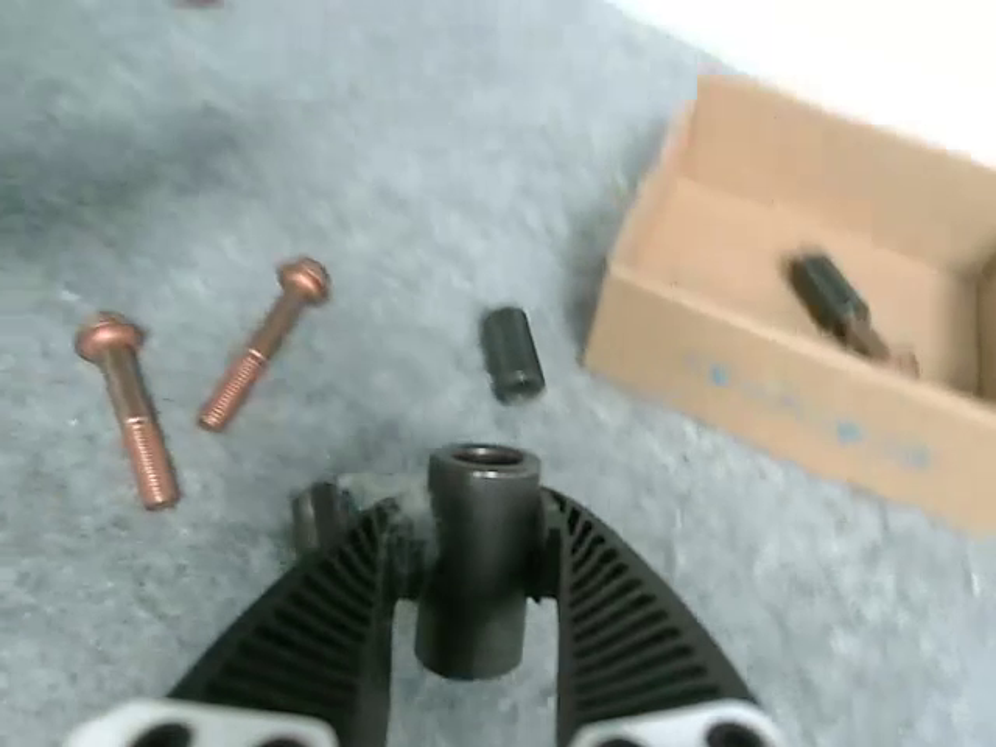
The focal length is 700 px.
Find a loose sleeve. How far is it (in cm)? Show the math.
Pixel: (511, 354)
Endpoints: (497, 309), (522, 399)
Size in the image = √((522 − 497)² + (399 − 309)²) = 93 px
True size ≈ 3.6 cm
Distance from the camera = focal length × true size / size in the image = 700 × 3.6 / 93 = 27.1 cm
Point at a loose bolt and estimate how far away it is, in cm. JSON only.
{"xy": [129, 413], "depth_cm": 21.8}
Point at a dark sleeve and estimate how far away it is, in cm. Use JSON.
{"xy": [475, 598], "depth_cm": 11.5}
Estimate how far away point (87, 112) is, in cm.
31.9
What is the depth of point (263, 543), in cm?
20.6
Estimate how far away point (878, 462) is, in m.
0.24
